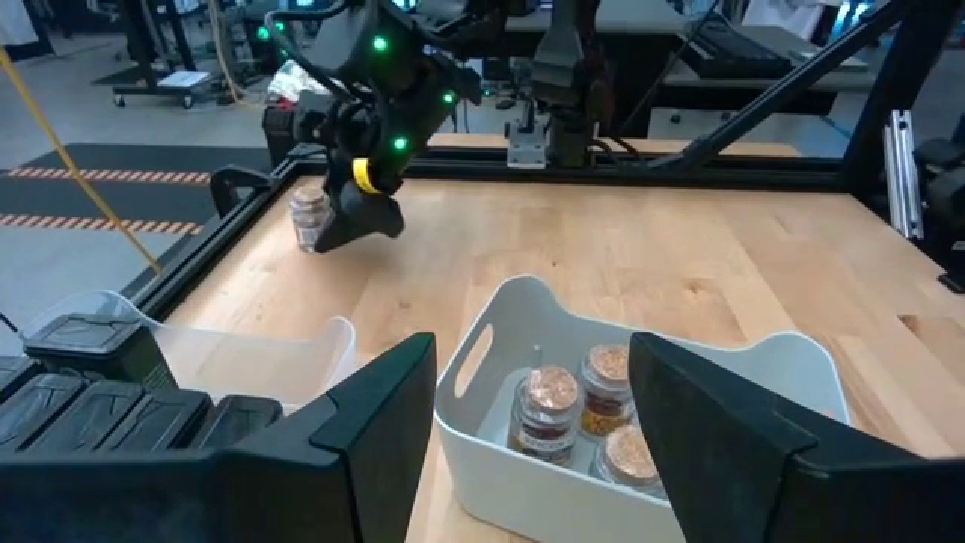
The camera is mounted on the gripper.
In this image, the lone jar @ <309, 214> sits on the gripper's left.
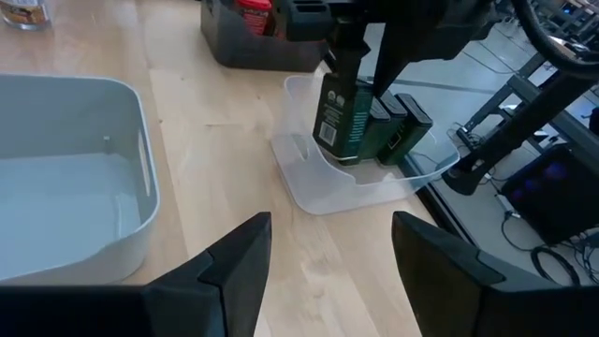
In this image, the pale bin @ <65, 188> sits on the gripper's left.
